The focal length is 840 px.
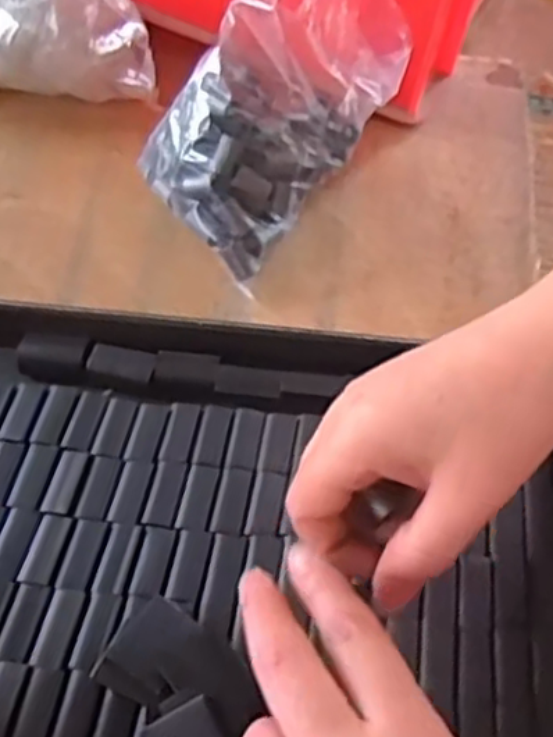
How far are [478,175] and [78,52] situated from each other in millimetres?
244

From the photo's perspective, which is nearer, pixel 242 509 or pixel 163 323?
pixel 242 509

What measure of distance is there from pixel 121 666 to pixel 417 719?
0.418ft

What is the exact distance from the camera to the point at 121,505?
36.6 cm

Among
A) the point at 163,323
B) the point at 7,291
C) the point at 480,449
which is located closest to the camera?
the point at 480,449

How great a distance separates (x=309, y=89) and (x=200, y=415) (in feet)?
0.583

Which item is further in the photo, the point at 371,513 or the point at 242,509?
the point at 242,509

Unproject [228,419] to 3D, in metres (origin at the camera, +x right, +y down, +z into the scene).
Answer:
(-0.022, 0.024, 0.394)

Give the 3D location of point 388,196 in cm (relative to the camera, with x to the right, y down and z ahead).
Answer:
(6.8, -10.2, 50.4)

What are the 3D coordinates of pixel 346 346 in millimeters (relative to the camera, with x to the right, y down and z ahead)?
(35, -10, 412)

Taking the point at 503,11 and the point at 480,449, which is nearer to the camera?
the point at 480,449

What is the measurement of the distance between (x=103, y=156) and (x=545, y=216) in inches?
10.78

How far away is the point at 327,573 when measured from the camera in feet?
0.907

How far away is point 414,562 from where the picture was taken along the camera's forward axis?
280 millimetres

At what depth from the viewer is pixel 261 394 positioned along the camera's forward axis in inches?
15.96

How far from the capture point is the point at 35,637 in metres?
0.333

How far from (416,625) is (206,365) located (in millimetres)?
160

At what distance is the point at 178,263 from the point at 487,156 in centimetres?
20.5

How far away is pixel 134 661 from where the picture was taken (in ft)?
1.027

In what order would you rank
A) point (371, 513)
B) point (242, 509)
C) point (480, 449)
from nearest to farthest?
point (480, 449), point (371, 513), point (242, 509)

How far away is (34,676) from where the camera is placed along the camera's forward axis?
0.324 m

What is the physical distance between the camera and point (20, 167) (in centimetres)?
52.1

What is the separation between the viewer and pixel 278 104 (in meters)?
0.442
